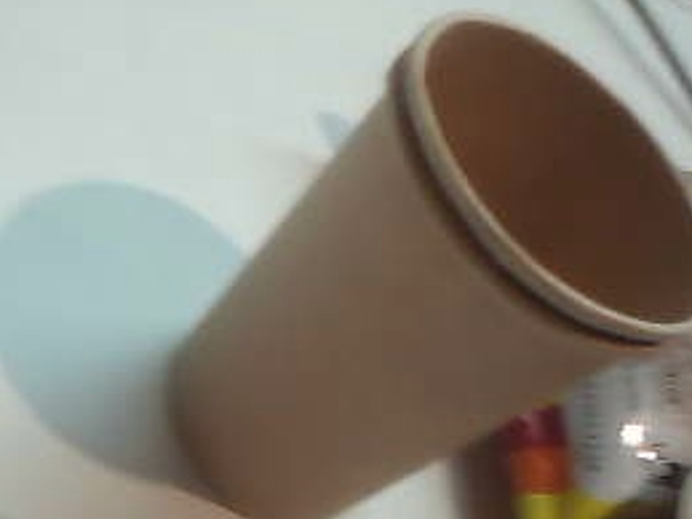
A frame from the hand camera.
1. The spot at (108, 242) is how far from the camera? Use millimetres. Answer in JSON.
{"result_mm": 283}
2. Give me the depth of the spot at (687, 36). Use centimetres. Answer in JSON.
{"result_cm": 62.4}
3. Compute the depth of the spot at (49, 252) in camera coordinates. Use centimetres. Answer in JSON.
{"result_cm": 27.0}
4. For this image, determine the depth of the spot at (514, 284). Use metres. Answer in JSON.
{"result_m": 0.200}
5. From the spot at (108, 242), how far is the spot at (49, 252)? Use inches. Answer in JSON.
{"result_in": 0.7}
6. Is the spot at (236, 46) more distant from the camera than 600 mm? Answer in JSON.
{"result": false}
